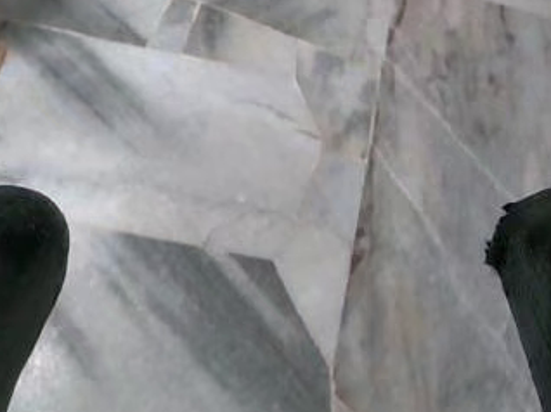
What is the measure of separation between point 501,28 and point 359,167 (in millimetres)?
461

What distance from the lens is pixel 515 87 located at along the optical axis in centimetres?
119.2

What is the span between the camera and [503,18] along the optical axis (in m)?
1.288

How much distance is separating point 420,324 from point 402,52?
1.587ft

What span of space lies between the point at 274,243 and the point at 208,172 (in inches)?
5.27

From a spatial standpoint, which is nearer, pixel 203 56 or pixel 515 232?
pixel 515 232

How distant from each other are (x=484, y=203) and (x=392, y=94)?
0.222m

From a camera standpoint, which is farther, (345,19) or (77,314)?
(345,19)

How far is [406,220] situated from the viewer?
988 mm

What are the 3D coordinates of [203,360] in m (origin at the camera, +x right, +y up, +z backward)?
(-0.084, -0.179, -0.813)

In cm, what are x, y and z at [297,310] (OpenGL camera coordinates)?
(2.5, -12.9, -87.6)

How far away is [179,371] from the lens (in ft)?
2.625

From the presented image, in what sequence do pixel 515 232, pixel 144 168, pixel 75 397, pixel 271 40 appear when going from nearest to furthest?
1. pixel 515 232
2. pixel 75 397
3. pixel 144 168
4. pixel 271 40

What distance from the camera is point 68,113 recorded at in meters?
0.945

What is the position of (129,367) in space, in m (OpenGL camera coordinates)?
(-0.166, -0.182, -0.786)

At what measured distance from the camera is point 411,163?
1044 mm

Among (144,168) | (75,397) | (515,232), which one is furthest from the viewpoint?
(144,168)

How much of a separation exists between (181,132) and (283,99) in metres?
0.174

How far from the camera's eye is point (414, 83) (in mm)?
1140

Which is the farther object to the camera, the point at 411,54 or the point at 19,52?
the point at 411,54

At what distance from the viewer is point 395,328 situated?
0.897m

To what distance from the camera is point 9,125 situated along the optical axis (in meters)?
0.911

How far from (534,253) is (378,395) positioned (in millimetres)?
787
